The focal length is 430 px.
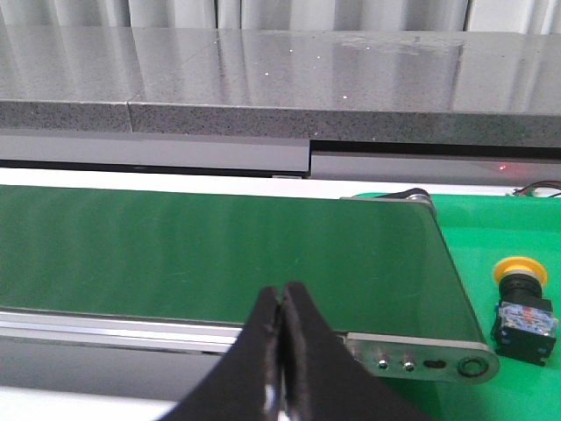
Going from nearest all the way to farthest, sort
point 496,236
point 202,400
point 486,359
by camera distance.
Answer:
point 202,400 < point 486,359 < point 496,236

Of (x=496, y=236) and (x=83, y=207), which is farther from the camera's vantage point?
(x=496, y=236)

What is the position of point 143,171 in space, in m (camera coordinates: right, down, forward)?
(-0.182, -0.039, 0.586)

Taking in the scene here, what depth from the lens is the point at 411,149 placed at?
0.539m

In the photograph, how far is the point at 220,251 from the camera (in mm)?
310

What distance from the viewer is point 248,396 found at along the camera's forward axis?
66 millimetres

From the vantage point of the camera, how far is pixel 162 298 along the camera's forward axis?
10.53 inches

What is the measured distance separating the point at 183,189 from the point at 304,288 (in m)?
0.454

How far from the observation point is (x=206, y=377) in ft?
0.240

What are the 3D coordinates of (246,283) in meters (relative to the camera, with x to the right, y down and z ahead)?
(-0.020, 0.054, 0.279)

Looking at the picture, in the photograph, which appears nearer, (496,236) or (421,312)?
(421,312)

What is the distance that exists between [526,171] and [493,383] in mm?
331

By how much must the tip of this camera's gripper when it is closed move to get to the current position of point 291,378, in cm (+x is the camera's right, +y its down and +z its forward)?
(0.0, 0.4, -2.8)

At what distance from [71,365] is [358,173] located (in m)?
0.396

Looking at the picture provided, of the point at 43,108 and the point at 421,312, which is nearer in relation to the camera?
the point at 421,312

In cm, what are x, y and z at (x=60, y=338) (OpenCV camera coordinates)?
(-13.1, 8.4, 26.4)

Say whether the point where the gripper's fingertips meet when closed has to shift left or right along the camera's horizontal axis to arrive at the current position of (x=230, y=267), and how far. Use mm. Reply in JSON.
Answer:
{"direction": "left", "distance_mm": 35}

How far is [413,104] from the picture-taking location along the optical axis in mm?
518

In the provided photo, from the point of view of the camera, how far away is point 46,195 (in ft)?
1.250

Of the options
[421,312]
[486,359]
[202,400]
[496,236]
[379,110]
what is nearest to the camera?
[202,400]

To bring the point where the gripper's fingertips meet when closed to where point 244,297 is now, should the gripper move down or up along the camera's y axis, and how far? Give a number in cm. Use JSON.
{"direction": "down", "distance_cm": 2.8}

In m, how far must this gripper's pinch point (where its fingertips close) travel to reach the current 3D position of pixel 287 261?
0.182

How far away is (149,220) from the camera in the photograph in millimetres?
344

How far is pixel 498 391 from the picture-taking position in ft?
0.946

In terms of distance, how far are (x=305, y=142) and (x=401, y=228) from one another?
23.8 centimetres

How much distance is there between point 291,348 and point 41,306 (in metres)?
0.231

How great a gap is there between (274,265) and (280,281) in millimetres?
18
